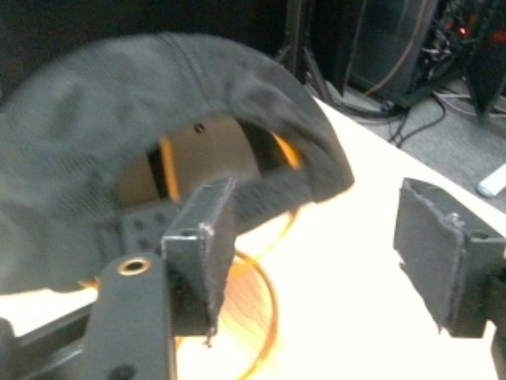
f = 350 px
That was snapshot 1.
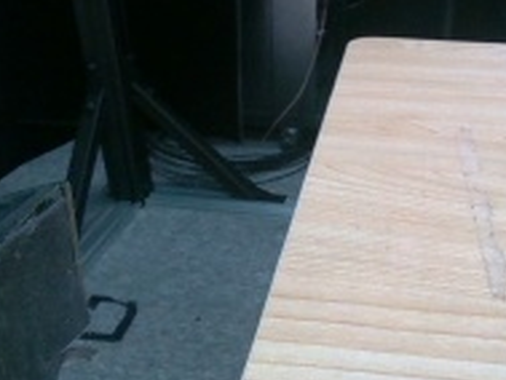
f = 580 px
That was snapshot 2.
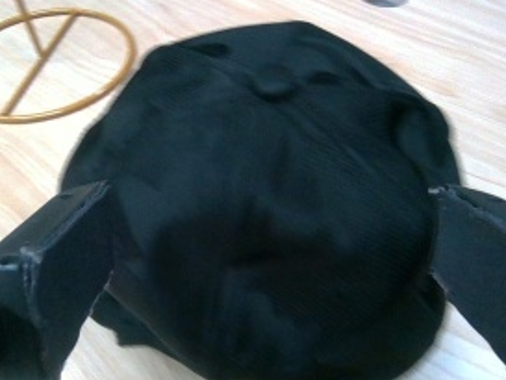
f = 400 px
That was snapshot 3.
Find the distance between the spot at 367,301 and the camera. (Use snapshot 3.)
About 11.1 centimetres from the camera.
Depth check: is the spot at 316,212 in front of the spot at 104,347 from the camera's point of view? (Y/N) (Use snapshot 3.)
Y.
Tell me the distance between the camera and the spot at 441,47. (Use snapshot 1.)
About 164.6 centimetres from the camera.
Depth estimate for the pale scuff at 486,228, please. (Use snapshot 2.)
It's roughly 25.6 centimetres from the lens.
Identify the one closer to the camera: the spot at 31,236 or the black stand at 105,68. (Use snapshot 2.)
The spot at 31,236 is nearer.
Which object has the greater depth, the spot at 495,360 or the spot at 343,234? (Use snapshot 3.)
I'd go with the spot at 495,360.
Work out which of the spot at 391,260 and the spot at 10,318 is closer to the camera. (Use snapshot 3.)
The spot at 10,318 is closer.
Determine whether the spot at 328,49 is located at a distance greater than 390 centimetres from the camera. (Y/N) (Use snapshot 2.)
N.
